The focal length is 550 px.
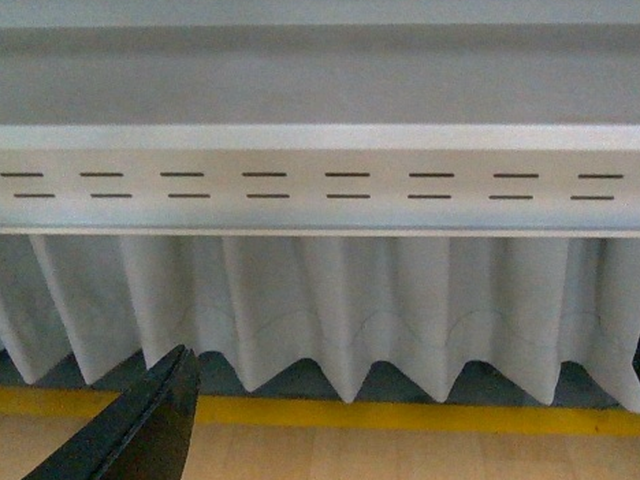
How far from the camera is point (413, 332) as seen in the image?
799mm

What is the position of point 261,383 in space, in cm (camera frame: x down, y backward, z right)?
(20.4, -78.5, -8.2)

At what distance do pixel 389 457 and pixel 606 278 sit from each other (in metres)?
0.39

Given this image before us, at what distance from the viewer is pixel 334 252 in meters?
0.70

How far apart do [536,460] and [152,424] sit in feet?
2.56

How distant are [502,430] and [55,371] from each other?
68.5 centimetres

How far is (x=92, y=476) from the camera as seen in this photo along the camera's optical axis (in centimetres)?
7.0

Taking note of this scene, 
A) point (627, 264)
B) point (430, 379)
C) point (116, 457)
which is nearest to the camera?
point (116, 457)

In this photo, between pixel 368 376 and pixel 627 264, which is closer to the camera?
pixel 627 264

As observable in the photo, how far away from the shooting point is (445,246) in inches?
27.82

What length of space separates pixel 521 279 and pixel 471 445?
9.60 inches

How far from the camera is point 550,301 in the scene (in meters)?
0.72

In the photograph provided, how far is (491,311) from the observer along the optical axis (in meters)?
0.80

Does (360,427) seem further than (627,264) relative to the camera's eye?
Yes

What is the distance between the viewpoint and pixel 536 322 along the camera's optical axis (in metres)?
0.73

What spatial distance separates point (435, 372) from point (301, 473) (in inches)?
9.12

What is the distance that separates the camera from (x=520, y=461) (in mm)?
737

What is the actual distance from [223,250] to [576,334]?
0.53 metres

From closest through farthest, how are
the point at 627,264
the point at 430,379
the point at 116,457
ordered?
1. the point at 116,457
2. the point at 627,264
3. the point at 430,379

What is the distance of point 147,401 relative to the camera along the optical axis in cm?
8.3

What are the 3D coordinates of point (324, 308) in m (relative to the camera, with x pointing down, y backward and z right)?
(0.096, -0.768, 0.008)

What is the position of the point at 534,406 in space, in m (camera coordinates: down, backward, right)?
(0.251, -0.804, 0.322)
